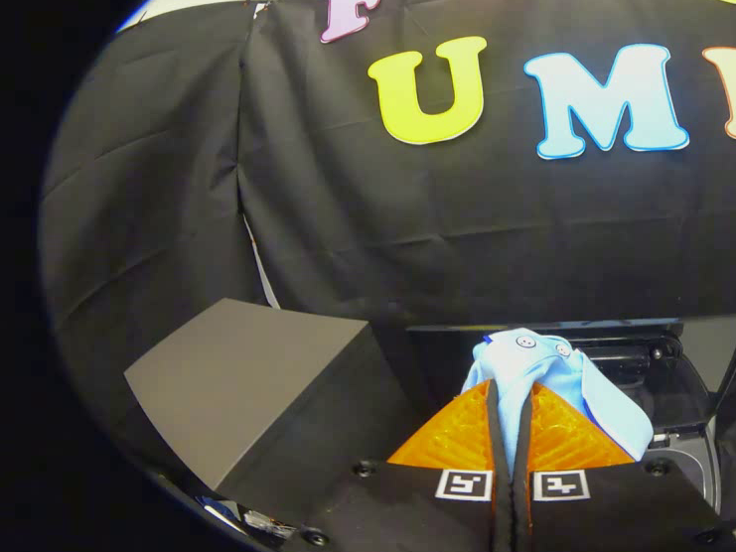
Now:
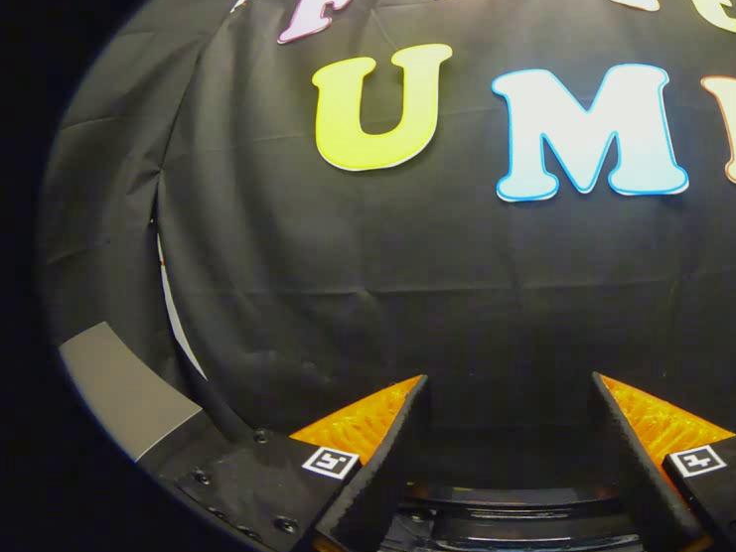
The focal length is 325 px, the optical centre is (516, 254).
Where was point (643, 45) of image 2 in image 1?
[648, 23]
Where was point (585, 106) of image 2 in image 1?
[601, 82]
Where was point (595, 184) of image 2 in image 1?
[613, 143]
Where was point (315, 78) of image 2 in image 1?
[370, 72]
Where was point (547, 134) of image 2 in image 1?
[573, 105]
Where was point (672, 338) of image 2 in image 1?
[685, 265]
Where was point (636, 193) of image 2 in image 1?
[646, 149]
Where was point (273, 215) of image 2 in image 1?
[354, 186]
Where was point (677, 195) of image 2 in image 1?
[680, 150]
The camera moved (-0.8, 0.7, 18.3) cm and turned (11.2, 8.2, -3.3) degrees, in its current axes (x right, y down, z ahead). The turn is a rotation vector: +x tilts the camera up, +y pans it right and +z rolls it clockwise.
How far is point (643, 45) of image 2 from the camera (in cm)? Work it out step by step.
In image 1: (648, 23)
Lens distortion: too large to triangulate
Estimated depth ~ 51.8 cm
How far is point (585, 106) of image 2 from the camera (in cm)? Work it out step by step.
In image 1: (601, 82)
Lens distortion: too large to triangulate
Estimated depth ~ 53.8 cm
